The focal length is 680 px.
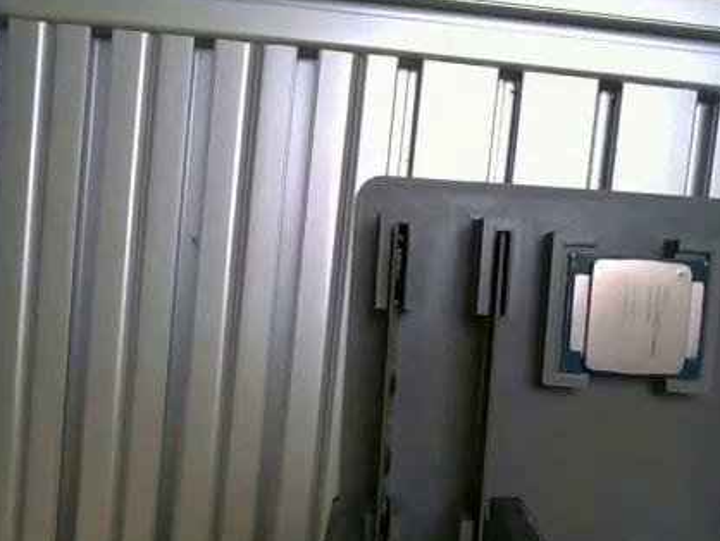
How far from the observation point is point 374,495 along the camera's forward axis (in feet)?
0.86

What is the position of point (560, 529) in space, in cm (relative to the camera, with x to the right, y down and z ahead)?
(7.9, 10.2, 25.8)

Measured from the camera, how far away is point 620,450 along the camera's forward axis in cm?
26.0

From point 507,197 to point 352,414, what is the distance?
0.10 m

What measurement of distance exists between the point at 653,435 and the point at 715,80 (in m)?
0.14

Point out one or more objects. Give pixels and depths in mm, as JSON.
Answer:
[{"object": "grey fixture", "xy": [598, 469], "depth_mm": 259}, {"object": "CPU", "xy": [648, 314], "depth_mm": 247}, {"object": "ram", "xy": [486, 400], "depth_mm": 253}]

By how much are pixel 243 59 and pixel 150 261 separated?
0.284 ft

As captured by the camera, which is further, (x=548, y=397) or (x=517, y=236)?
(x=548, y=397)

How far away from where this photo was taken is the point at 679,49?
0.27 m

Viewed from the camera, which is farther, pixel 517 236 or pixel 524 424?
pixel 524 424

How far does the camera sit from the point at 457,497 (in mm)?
259

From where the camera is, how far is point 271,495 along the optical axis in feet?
0.88

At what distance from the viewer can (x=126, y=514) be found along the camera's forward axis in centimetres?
26.6

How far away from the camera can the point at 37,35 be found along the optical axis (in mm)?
270

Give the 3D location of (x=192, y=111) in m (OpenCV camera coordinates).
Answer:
(-0.066, -0.062, 0.273)

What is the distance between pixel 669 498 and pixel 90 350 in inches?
9.32

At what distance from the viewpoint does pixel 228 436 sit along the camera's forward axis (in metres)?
0.27
